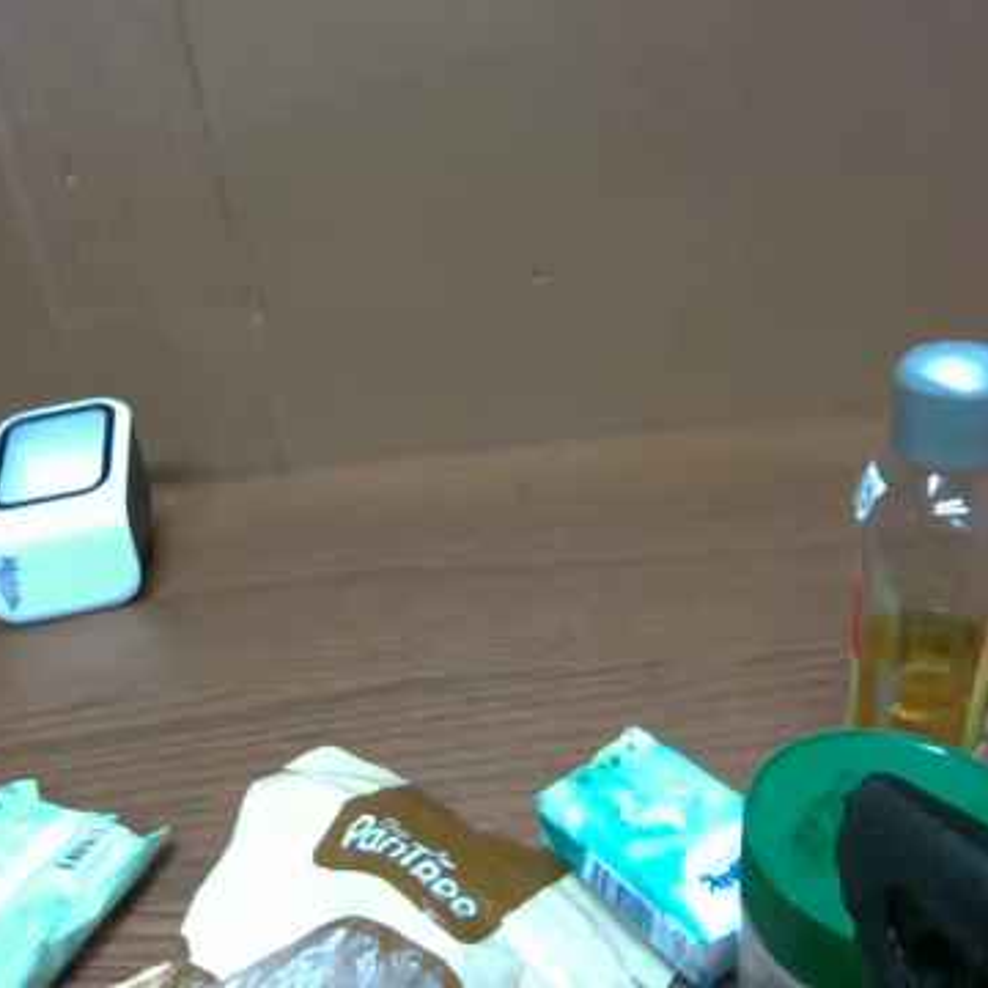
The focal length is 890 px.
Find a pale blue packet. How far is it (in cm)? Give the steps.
Position in the image: (638, 819)
Edge pixels: (612, 905), (726, 786)
Size in pixels = sqrt((726 - 612)^2 + (905 - 786)^2) = 165 px
Real size: about 5.4 cm
Distance = focal length * real size / size in pixels = 890 * 5.4 / 165 = 29.1 cm
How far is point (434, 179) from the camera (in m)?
0.557
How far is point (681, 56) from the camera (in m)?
0.515
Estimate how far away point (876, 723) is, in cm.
26.3
